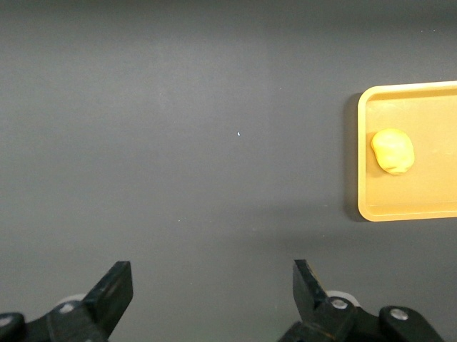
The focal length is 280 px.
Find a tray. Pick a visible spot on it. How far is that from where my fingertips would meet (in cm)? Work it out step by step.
Where the fingertips would meet: pixel (213, 278), depth ~ 16.4 cm
Tray: pixel (421, 110), depth ~ 54.4 cm
Ahead = object depth - fingertip depth = 54.4 - 16.4 = 38.0 cm
Right of the fingertips ~ 38.9 cm
Down from the fingertips ~ -19.0 cm
Distance = sqrt(ahead**2 + right**2 + down**2) = sqrt(38.0**2 + 38.9**2 + (-19.0)**2) = 57.6 cm
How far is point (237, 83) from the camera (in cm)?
54.9
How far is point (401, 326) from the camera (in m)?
0.090
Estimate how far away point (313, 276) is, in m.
0.130
